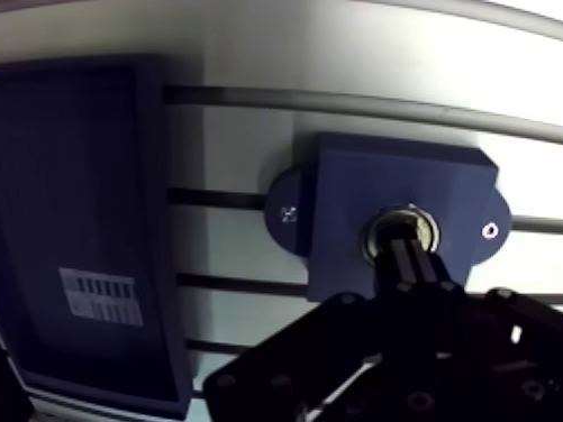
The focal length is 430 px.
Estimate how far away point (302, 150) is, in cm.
19.0
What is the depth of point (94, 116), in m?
0.174
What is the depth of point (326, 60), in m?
0.171
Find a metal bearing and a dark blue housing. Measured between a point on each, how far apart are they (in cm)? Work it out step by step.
Metal bearing: at (419, 221), depth ≈ 17.9 cm
Dark blue housing: at (350, 185), depth ≈ 17.5 cm
Difference across the image ≈ 3.3 cm
Depth difference = 17.9 - 17.5 = 0.4 cm
Total distance = √(difference across the image² + depth difference²) = √(3.3² + 0.4²) = 3.3 cm
